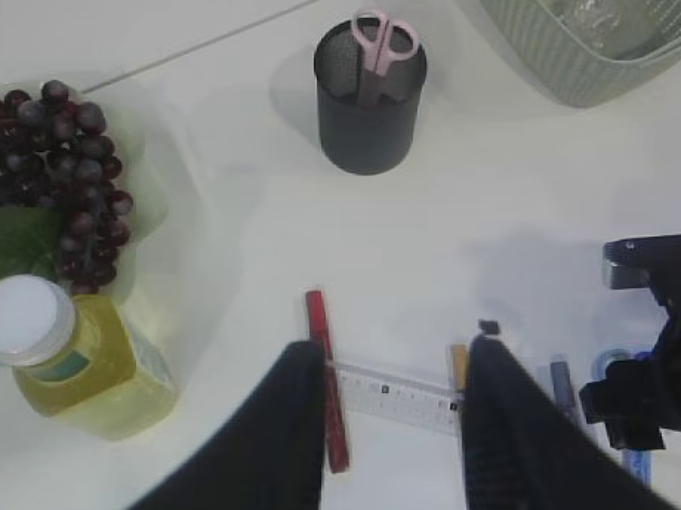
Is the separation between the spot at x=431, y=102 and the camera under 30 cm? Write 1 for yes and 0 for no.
0
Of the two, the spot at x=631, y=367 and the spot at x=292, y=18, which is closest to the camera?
The spot at x=631, y=367.
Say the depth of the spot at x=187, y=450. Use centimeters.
52.9 cm.
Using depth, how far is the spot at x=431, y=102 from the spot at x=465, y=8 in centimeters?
11.2 cm.
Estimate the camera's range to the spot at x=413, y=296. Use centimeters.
56.6 cm.
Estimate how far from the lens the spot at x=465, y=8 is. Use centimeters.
66.7 cm.
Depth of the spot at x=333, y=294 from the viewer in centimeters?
56.7 cm.
